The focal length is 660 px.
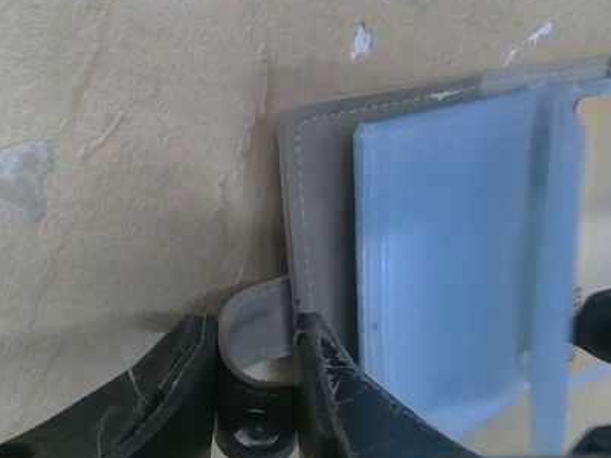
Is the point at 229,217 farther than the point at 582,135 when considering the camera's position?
No

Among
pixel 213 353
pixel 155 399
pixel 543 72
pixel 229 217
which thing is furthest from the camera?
pixel 543 72

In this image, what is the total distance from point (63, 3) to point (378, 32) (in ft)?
0.24

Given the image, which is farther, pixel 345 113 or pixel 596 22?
pixel 596 22

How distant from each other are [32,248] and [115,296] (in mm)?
22

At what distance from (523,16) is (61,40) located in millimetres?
116

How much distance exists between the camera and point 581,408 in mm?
228

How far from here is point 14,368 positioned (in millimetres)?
150

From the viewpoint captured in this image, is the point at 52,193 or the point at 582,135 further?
the point at 582,135

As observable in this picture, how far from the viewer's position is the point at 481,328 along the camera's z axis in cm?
19.0

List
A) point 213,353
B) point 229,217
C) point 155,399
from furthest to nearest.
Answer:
point 229,217 → point 213,353 → point 155,399

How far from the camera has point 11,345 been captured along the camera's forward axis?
14.8 cm

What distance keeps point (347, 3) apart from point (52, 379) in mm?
113

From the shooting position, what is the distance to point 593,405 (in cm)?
23.0

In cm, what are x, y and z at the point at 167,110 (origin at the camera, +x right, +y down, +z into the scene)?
(-3.1, -2.6, 14.6)

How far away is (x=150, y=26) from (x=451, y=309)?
108 millimetres

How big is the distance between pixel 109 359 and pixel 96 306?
0.01 metres

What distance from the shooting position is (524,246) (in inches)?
7.42

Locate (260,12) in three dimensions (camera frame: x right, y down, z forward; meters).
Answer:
(-0.010, -0.049, 0.147)

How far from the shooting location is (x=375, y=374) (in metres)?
0.18

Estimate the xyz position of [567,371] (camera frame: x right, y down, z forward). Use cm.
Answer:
(8.4, 4.6, 21.4)

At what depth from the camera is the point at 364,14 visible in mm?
156

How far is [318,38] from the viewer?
0.505 feet
